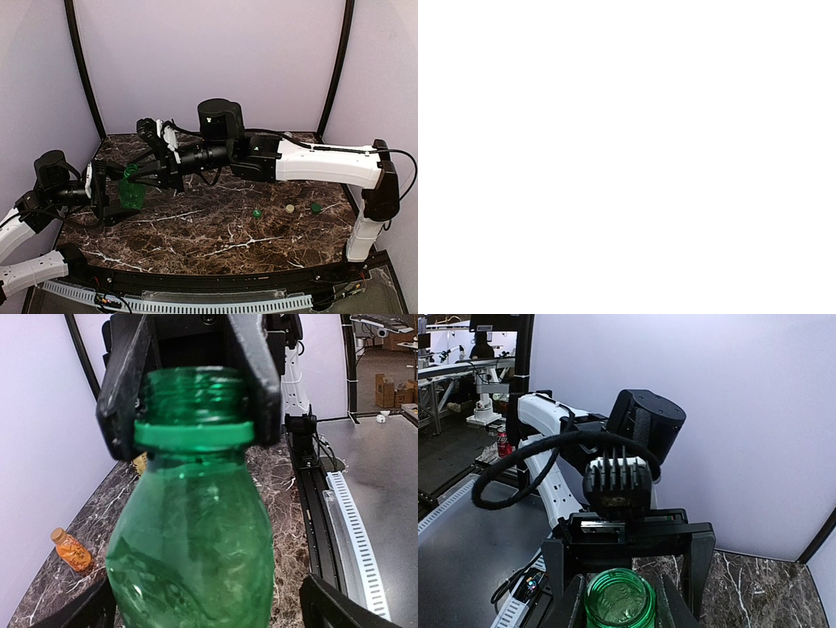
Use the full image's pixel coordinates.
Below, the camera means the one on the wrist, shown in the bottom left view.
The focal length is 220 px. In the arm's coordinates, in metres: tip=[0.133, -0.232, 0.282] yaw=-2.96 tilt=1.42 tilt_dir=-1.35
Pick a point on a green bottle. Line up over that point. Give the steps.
Green bottle: at (189, 529)
Spot straight below the gripper: (209, 590)
Gap right in the image ≈ 0.006 m, ignoring height (the point only appears left of the landing spot because of the viewpoint)
Gap up in the image ≈ -0.006 m, ignoring height (the point only appears above the landing spot because of the viewpoint)
Image right, in the arm's axes = (cos(yaw), sin(yaw)) = (cos(-2.96), sin(-2.96)) = (-0.984, -0.181)
Image up, in the arm's axes = (-sin(yaw), cos(yaw)) = (0.181, -0.984)
Move = gap right * image right + gap up * image up = 0.006 * (-0.984, -0.181) + (-0.006) * (0.181, -0.984) = (-0.007, 0.005) m
Target = tip + move = (0.133, -0.232) + (-0.007, 0.005) = (0.126, -0.227) m
Length of the move = sqrt((-0.007)^2 + 0.005^2) = 0.009 m
Lined up before moving (within 0.02 m)? 0.009 < 0.02, so yes
